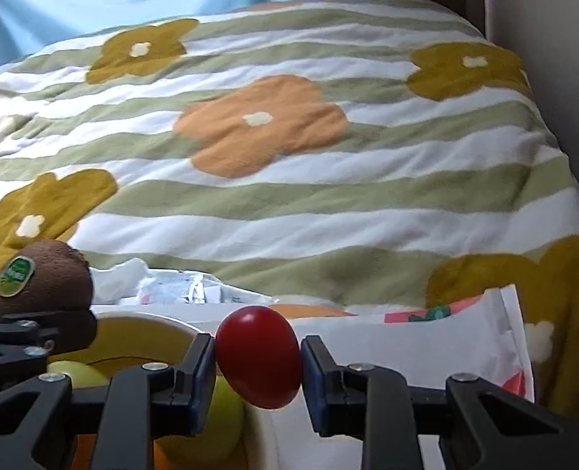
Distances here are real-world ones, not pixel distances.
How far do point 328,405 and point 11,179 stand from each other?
888mm

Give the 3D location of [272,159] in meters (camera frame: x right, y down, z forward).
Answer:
(-0.025, -0.115, 0.713)

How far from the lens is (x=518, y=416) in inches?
3.09

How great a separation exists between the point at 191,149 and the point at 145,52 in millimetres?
446

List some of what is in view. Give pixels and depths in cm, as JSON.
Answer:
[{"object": "bowl", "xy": [159, 329], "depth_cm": 27.2}, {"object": "small red fruit", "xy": [259, 356], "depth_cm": 12.9}, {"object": "green-and-white striped quilt", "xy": [248, 161], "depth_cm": 71.3}, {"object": "kiwi", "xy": [35, 278], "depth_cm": 18.2}, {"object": "white paper sheet", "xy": [394, 345], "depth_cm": 28.1}]

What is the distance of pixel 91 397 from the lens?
0.291ft

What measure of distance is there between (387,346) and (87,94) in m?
0.936

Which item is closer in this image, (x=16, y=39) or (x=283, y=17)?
(x=283, y=17)

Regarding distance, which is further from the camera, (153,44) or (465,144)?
(153,44)

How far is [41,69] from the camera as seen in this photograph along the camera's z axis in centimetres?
107.8

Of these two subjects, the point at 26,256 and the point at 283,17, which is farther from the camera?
the point at 283,17

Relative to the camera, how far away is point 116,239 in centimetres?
62.0

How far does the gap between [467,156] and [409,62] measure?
319 mm

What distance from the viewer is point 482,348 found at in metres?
0.251

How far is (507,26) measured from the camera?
104.5cm

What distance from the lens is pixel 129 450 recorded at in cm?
6.4

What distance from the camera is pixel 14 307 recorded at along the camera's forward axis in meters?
0.175

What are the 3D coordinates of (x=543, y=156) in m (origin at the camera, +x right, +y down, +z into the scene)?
(0.366, -0.111, 0.602)
